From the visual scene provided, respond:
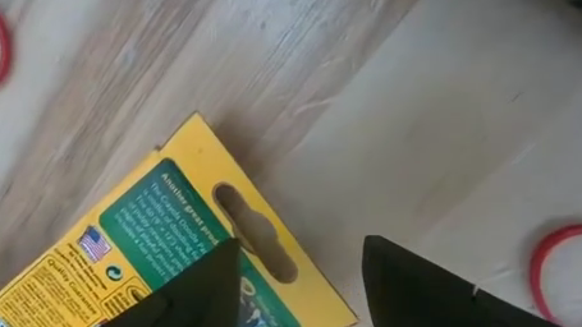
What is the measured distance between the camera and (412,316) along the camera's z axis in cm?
7.8

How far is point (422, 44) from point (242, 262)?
75mm

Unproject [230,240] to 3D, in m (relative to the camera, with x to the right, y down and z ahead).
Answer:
(-0.015, 0.019, 0.101)

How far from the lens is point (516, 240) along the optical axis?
0.114 meters

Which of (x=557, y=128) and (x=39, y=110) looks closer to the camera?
(x=557, y=128)

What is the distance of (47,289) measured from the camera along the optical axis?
0.123 meters

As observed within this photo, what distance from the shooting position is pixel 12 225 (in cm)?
14.4

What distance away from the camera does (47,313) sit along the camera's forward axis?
0.124m

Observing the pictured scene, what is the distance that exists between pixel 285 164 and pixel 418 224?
0.041m

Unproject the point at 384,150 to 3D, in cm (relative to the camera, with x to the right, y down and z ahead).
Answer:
(2.6, -0.4, 11.6)

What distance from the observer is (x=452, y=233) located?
0.116 metres

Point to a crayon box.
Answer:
(170, 267)

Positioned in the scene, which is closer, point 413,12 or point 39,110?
point 413,12

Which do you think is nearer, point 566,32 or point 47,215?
point 566,32

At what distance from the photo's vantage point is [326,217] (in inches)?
4.81

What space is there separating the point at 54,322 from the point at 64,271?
0.019m

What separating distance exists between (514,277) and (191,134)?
0.096 m

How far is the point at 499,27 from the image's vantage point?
106mm
